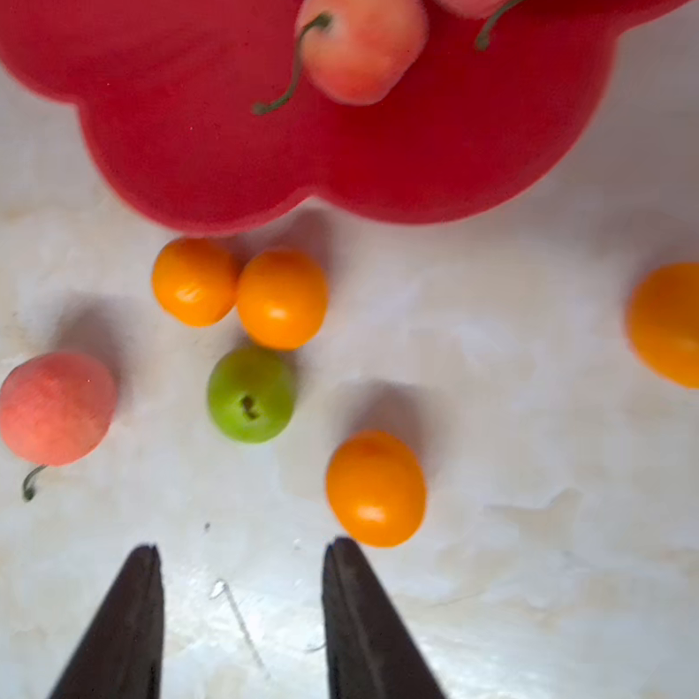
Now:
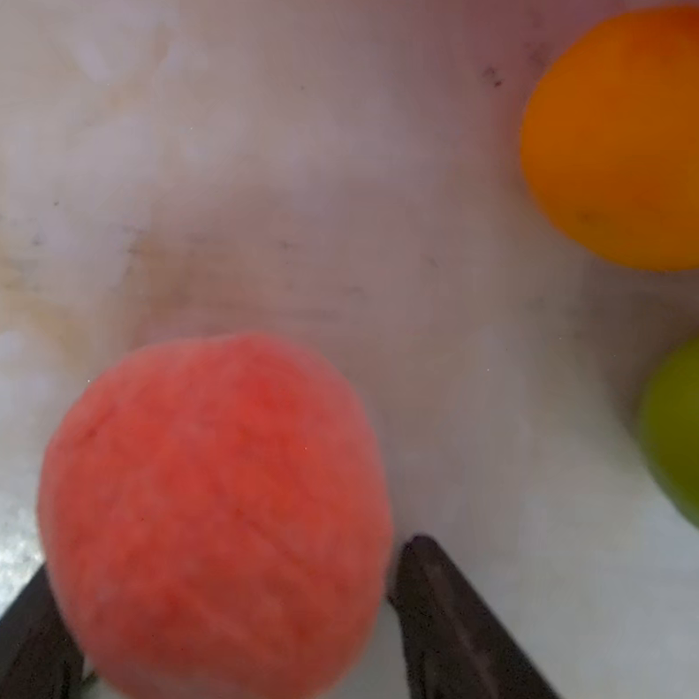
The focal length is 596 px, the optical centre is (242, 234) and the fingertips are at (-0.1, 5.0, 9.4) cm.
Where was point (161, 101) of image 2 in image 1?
[68, 268]
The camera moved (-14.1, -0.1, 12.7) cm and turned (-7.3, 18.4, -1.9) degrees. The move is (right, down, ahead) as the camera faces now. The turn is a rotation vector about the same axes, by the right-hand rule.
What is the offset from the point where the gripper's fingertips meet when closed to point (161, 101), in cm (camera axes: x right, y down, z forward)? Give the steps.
Match in image 1: (68, 268)
Lens distortion: small
Without the rotation = (68, 268) rotated by (7.3, -18.4, 1.9) degrees = (-171, 180)
Parallax in x = -171 − 161 = -332 px
Pixels from centre = -171 − 242 = -413 px
Depth = (focal length × move right − pixels from centre × move ahead) ÷ parallax = (596 × (-14.1) − (-413) × 12.7) ÷ (-332) = (-8403.6 − (-5245.1)) ÷ (-332) = -3158.5 ÷ (-332) = 9.5 cm
Right of the camera = (x − centre x) × depth ÷ focal length = (161 − 242) × 9.5 ÷ 596 = -1.3 cm
Down from the camera = (y − centre y) × depth ÷ focal length = (101 − 234) × 9.5 ÷ 596 = -2.1 cm
Offset = (right, down, depth) − fingertips = (-1.3, -2.1, 9.5) − (-0.1, 5.0, 9.4) = (-1.2, -7.1, 0.1) cm
Would the fingertips close on that exact spot? no
